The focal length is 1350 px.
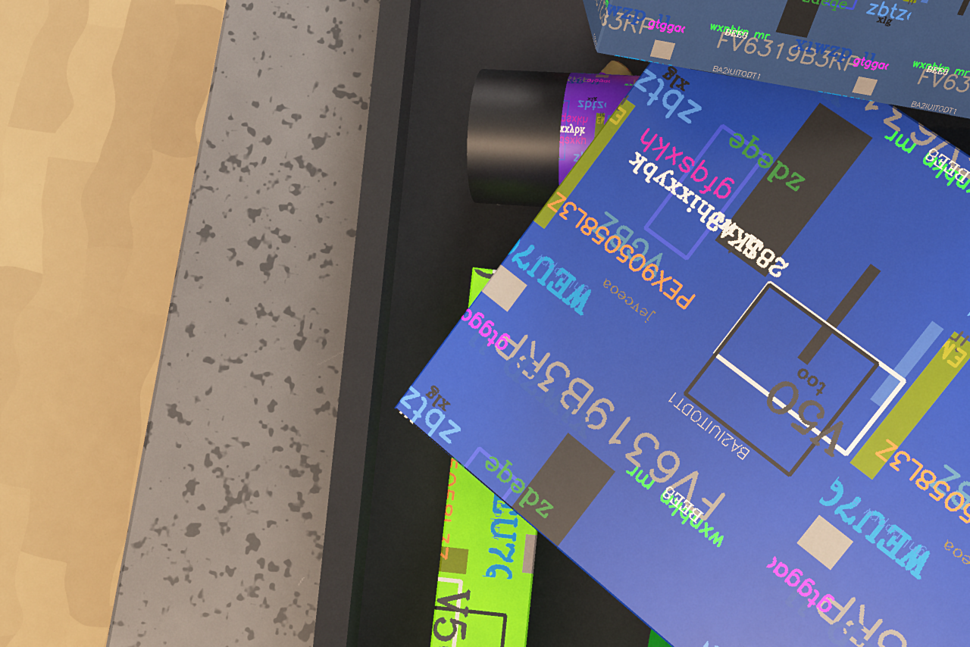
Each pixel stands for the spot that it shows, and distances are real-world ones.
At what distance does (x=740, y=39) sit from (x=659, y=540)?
0.18 meters

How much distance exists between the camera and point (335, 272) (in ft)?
2.11

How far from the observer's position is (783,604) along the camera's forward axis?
1.591ft

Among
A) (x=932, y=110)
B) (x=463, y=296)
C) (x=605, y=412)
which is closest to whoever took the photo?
(x=932, y=110)

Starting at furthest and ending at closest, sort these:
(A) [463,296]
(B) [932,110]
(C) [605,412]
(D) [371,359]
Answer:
1. (A) [463,296]
2. (D) [371,359]
3. (C) [605,412]
4. (B) [932,110]

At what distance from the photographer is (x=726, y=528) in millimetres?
494

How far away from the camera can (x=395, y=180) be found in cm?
58.9

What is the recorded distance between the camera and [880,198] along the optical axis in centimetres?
48.8

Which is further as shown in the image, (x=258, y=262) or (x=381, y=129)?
(x=258, y=262)

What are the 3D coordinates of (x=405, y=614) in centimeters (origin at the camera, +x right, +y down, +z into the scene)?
(-3.6, 13.2, 61.3)

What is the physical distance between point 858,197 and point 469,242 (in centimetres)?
21.0

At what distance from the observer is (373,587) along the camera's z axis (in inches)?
24.22

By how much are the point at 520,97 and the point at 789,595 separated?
236mm

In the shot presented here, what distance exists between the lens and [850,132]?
0.49 meters

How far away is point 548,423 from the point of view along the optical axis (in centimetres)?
52.0

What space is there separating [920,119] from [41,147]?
1.16m

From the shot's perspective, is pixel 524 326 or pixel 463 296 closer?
pixel 524 326

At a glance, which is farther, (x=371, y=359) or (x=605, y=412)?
(x=371, y=359)

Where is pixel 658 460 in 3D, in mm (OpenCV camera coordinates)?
(65, 51, 505)

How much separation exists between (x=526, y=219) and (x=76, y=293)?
3.310 feet

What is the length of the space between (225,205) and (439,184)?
10.3 centimetres

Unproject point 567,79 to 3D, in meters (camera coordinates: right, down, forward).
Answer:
(0.036, -0.106, 0.586)

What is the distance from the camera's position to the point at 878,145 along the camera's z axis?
1.606ft
